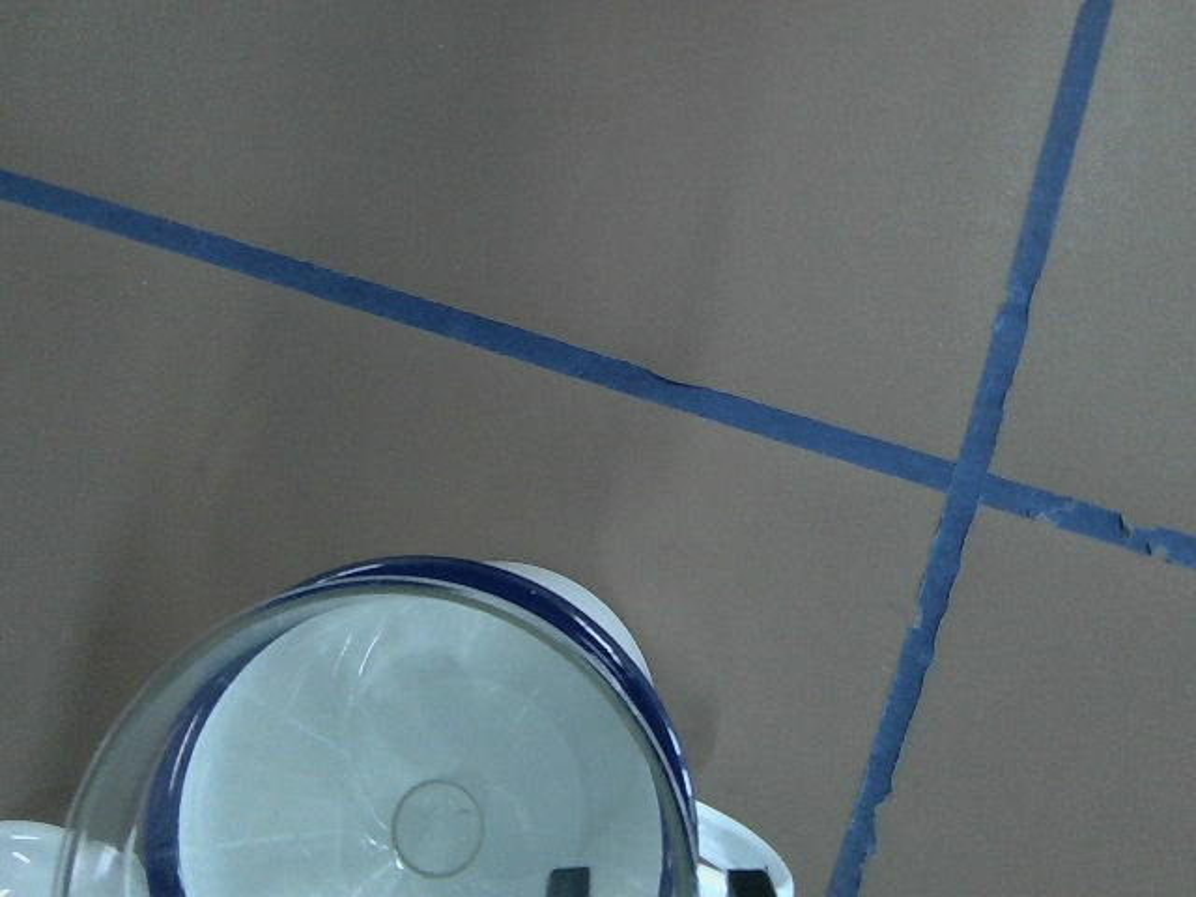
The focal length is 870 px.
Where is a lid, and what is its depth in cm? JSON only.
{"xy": [417, 727], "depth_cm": 20.5}
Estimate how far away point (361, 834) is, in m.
0.204
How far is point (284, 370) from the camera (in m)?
0.282
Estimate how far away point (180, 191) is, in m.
0.287
